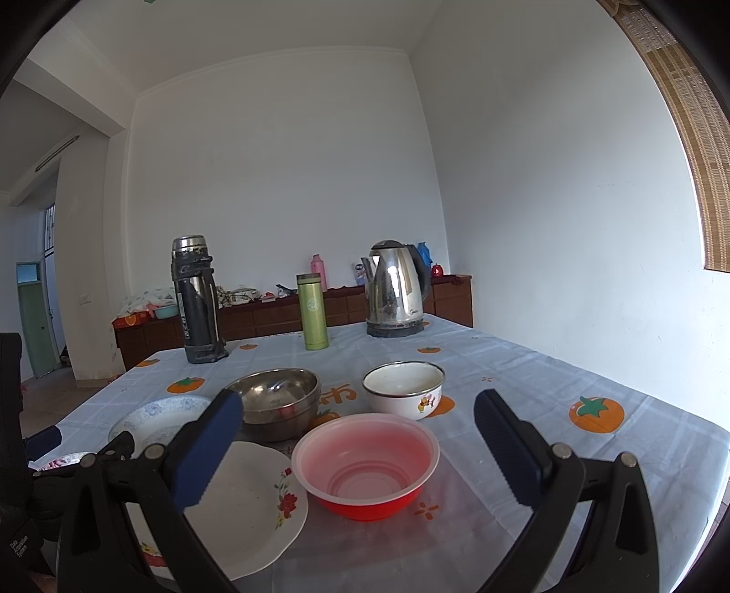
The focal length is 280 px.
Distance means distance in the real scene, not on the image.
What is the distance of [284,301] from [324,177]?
52.31 inches

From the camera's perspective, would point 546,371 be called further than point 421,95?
No

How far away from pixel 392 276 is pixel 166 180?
3015 millimetres

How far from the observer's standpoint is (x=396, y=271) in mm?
711

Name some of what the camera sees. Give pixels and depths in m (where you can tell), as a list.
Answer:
- steel bowl (278,402)
- red bowl (365,461): 0.241 m

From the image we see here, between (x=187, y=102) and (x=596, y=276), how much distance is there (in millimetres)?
4222

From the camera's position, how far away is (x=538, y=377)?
36.1 centimetres

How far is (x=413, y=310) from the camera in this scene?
2.373ft

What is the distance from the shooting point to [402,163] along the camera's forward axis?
2.691 m

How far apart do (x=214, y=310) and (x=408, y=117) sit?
313.6cm

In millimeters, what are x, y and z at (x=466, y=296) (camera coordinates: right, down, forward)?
(1055, -152, 2566)

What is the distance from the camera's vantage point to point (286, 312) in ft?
7.713

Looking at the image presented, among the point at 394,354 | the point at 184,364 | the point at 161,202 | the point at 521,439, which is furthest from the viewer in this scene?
the point at 161,202

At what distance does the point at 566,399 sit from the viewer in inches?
11.00

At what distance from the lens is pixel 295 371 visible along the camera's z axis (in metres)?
0.372

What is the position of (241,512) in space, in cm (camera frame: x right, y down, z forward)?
(-10.0, 17.3, 18.2)

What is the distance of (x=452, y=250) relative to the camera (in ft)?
9.144

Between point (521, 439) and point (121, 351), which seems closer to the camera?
point (521, 439)
